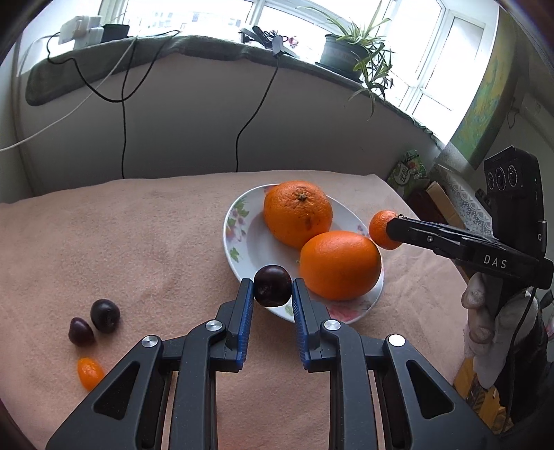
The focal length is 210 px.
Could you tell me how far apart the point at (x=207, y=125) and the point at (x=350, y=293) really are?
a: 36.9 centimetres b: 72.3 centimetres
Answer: a: 36.9 centimetres
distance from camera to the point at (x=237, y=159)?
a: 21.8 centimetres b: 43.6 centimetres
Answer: b: 43.6 centimetres
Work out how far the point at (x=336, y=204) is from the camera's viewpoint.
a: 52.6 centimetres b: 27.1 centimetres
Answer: b: 27.1 centimetres
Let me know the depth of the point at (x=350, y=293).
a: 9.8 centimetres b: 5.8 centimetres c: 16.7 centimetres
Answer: c: 16.7 centimetres
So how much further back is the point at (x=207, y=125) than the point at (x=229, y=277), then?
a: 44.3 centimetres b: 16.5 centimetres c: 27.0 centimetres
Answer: b: 16.5 centimetres
